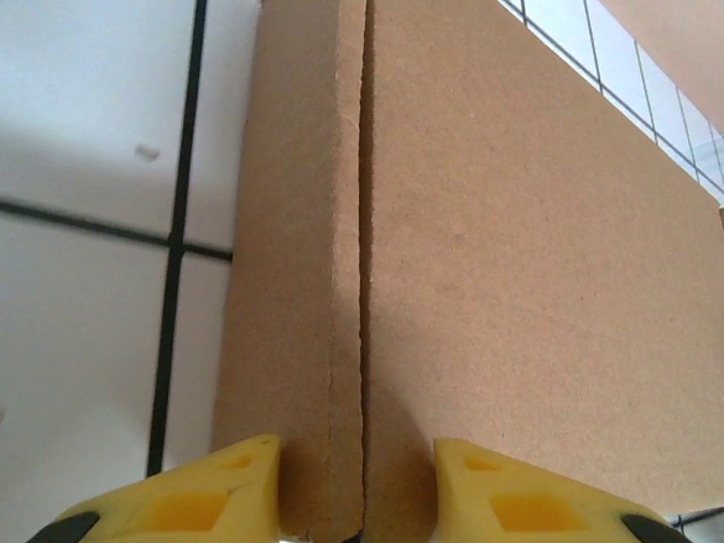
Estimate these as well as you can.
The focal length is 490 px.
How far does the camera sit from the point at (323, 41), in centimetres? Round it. Approx. 12 centimetres
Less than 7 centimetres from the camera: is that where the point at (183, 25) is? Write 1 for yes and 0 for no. 0
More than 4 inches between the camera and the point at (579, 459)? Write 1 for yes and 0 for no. 1
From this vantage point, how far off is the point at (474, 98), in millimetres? Approx. 145 millimetres
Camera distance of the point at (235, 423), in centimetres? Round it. Approx. 11 centimetres
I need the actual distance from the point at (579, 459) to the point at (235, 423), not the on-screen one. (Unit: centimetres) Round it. Approx. 10 centimetres
